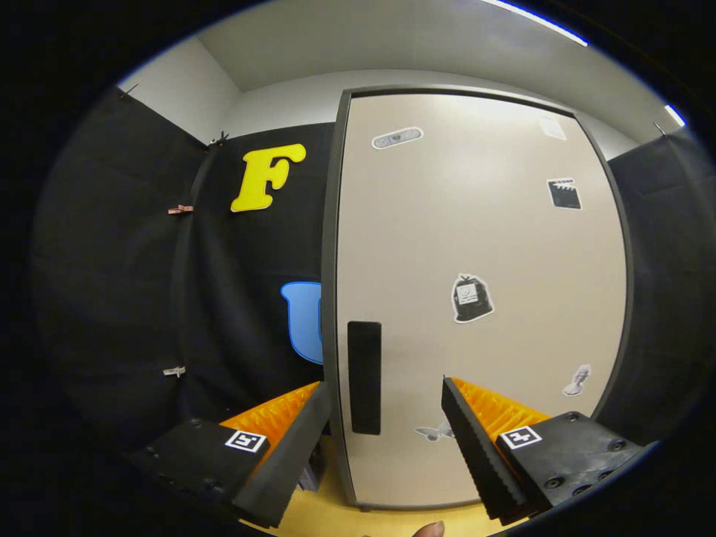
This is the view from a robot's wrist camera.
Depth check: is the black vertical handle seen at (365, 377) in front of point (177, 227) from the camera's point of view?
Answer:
Yes
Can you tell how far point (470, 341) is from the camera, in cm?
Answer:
Approximately 20.1 cm
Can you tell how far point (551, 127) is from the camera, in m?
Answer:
Approximately 0.200 m
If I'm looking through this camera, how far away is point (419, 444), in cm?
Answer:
Approximately 19.4 cm
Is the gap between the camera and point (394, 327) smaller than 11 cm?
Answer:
No
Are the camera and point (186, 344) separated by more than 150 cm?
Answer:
No
